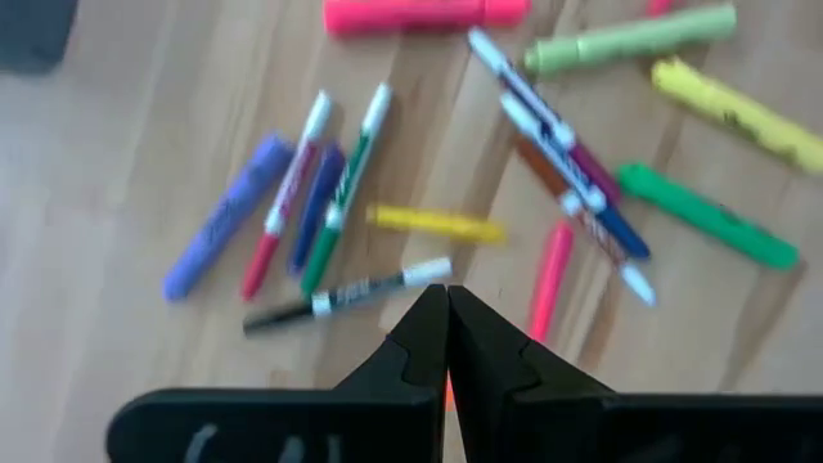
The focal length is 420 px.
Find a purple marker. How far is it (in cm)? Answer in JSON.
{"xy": [266, 166], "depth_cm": 24.6}
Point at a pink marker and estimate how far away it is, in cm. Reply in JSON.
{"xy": [561, 237], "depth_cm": 26.2}
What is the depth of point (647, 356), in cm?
27.7
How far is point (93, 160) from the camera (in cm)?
25.6
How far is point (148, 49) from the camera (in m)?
0.25
